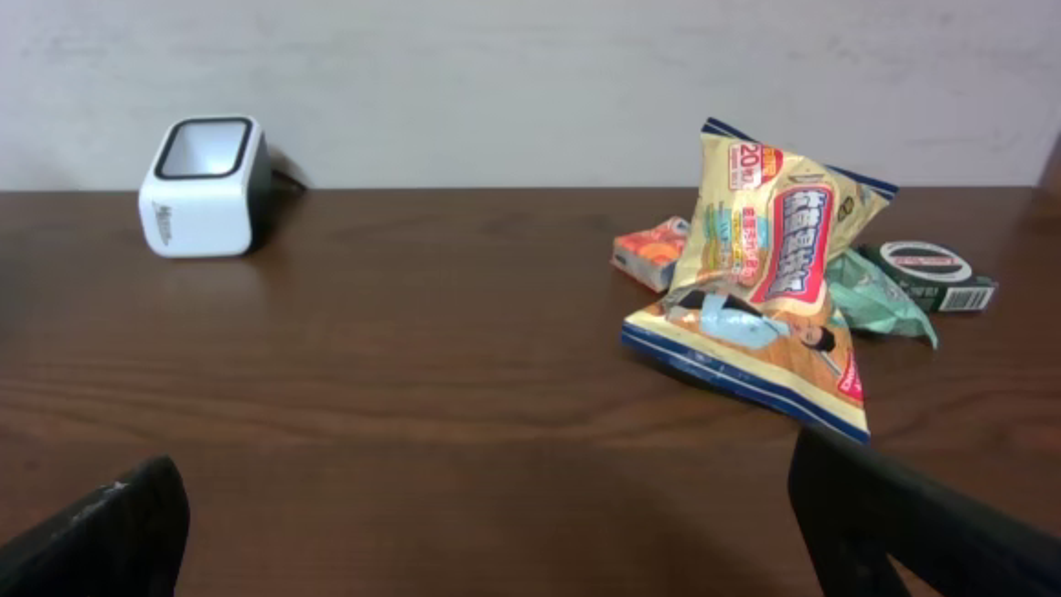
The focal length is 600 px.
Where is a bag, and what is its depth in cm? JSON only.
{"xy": [776, 264], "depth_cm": 35.3}
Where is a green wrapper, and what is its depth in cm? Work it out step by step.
Position in the image: (880, 299)
Opposite edges: (859, 328), (900, 288)
Size in the image = sqrt((900 - 859)**2 + (328 - 288)**2) = 57 px
True size ~ 3.8 cm
Depth = focal length * true size / size in the image = 600 * 3.8 / 57 = 40.0 cm
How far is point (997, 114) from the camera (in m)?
0.571
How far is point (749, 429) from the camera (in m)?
0.327
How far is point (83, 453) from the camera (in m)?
0.319
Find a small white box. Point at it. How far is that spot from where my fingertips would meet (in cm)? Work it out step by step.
Where the fingertips would meet: at (469, 495), depth ~ 9.5 cm
Small white box: at (205, 184), depth ~ 47.6 cm
Ahead = object depth - fingertip depth = 47.6 - 9.5 = 38.1 cm
Right of the fingertips ~ -21.3 cm
Down from the fingertips ~ -11.0 cm
Straight-line distance = sqrt(ahead**2 + right**2 + down**2) = sqrt(38.1**2 + (-21.3)**2 + (-11.0)**2) = 45.0 cm
